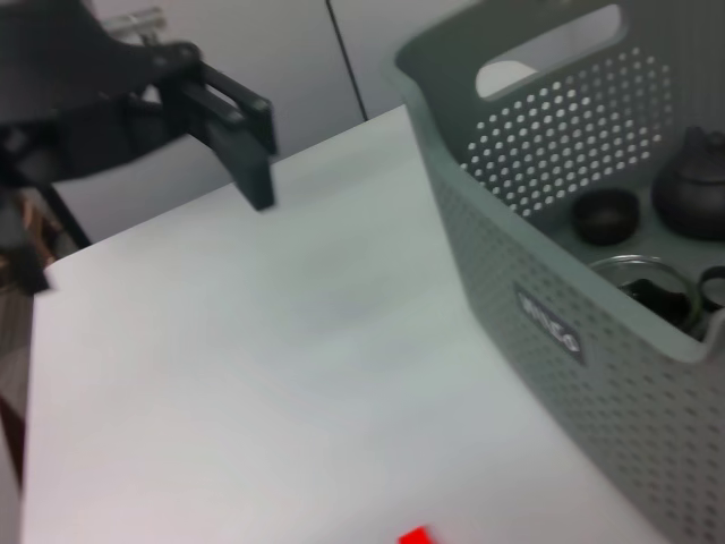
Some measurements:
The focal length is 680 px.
Query: What is the direct line distance between the black teapot at (691,187) and the surface at (654,112)?
Result: Around 3 inches
Query: What is the direct line distance between the surface at (99,96) and the small black teacup at (605,214)?
Result: Around 14 inches
Query: What is the direct line distance between the surface at (133,360) and the surface at (252,346)?
Result: Around 4 inches
Query: What is the direct line distance between the surface at (27,51) and the surface at (171,473)?
Result: Around 11 inches
Query: How far off is the small black teacup at (605,214) from whoever took this picture?
Result: Around 20 inches
Query: How far away does the surface at (27,51) sit from the point where this was shot?
Result: Around 11 inches
